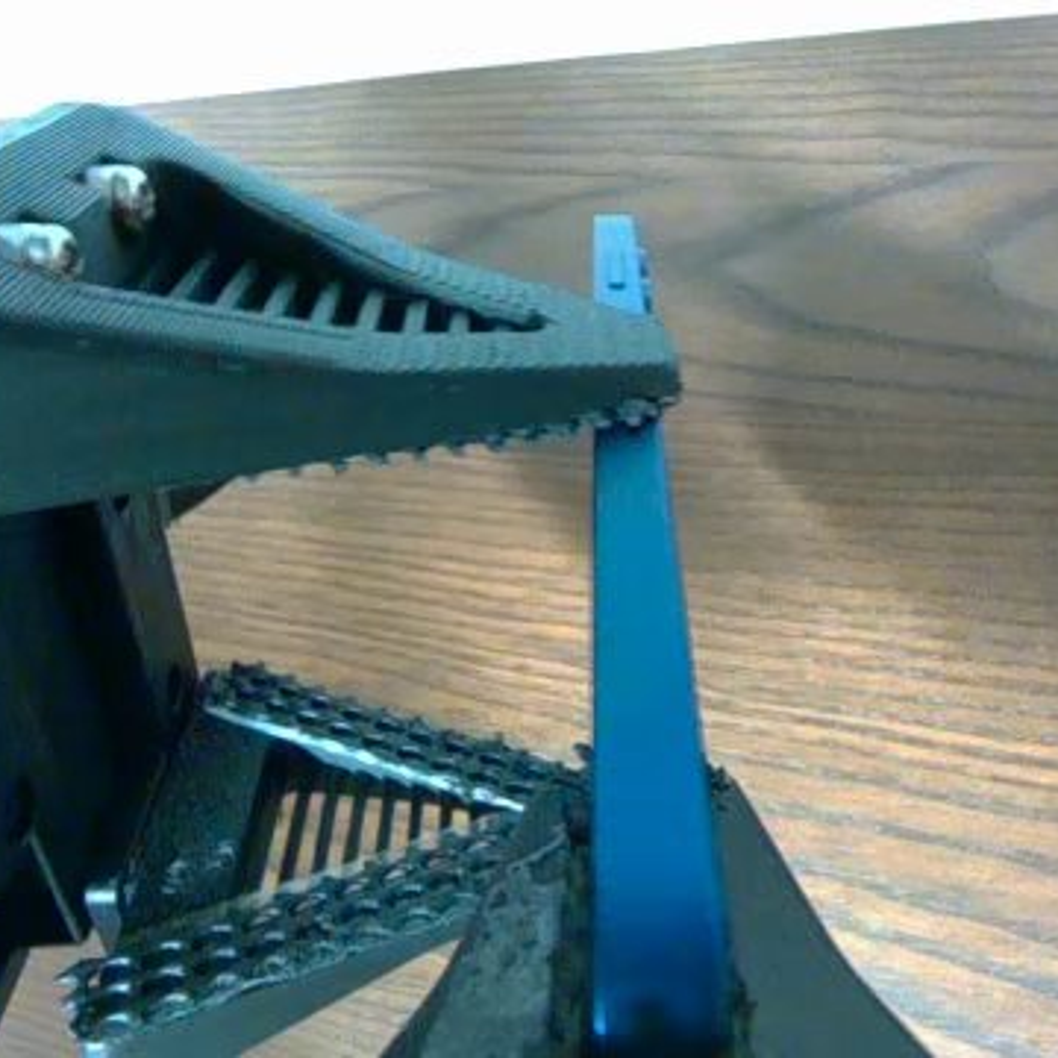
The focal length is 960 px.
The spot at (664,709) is 8 inches above the table.
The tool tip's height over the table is 8 inches.
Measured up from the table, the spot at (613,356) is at 8 inches.
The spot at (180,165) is 9 inches above the table.
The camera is 11 inches above the table.
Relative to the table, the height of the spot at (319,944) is 7 inches.
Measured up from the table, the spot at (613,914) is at 9 inches.
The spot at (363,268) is 8 inches above the table.
